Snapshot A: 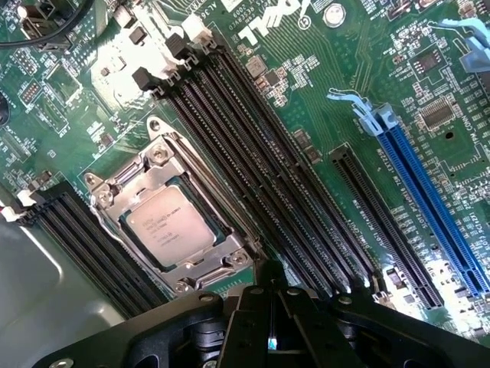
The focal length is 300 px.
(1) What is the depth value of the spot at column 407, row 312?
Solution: That's 6.2 inches.
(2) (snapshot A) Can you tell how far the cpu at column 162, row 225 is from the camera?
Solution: 6.5 inches, roughly.
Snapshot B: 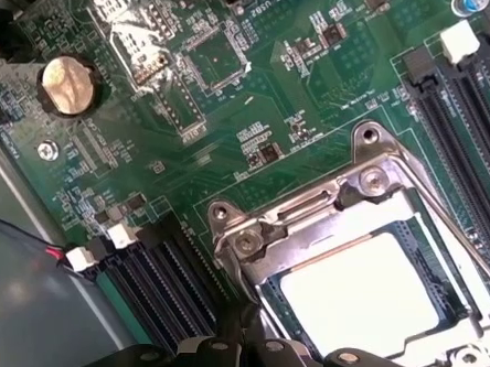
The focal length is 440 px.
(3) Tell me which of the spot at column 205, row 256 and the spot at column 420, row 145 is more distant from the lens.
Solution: That's the spot at column 205, row 256.
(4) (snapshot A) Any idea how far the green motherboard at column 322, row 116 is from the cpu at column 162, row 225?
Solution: Estimated: 3.9 inches.
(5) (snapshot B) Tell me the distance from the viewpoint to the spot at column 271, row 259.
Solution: The camera is 5.9 inches from the spot at column 271, row 259.
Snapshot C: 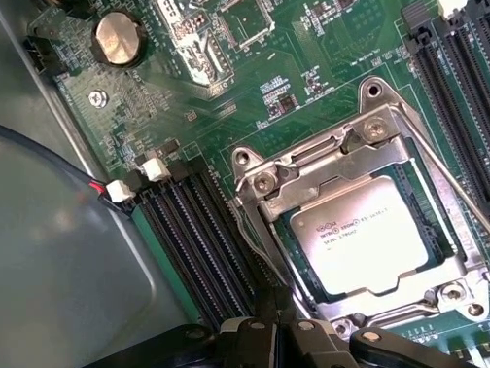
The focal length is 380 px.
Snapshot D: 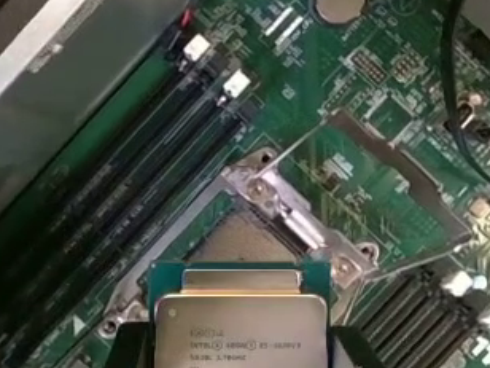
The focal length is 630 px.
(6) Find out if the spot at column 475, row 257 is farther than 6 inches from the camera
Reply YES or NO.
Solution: YES
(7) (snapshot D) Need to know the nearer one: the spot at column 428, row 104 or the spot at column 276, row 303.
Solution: Should be the spot at column 276, row 303.
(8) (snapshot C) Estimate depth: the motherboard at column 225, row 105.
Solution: Approximately 6.2 inches.
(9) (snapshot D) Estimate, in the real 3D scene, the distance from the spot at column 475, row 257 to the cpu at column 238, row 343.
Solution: Approximately 6.3 inches.
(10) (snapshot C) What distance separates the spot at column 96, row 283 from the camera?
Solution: About 5.9 inches from the camera.
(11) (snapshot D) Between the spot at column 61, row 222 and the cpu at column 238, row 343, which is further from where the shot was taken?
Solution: The farther one is the spot at column 61, row 222.
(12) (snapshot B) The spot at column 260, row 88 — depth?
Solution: 5.7 inches or so.
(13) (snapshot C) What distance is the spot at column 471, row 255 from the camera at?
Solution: That's 5.6 inches.
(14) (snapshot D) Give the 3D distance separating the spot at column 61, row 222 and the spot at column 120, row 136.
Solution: About 1.7 inches apart.
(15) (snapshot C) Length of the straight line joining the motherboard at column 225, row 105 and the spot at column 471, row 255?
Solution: Around 4.4 inches, point to point.
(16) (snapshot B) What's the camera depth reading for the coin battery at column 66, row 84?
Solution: The coin battery at column 66, row 84 sits about 5.8 inches away.
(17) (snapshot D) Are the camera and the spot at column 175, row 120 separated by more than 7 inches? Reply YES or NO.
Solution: YES
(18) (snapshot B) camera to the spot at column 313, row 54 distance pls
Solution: That's 5.5 inches.
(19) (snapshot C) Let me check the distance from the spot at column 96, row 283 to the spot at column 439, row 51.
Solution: My estimate is 6.0 inches.
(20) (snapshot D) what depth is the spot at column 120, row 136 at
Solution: The camera is 9.8 inches from the spot at column 120, row 136.
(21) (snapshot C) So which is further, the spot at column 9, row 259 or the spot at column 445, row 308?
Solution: The spot at column 445, row 308 is the more distant one.
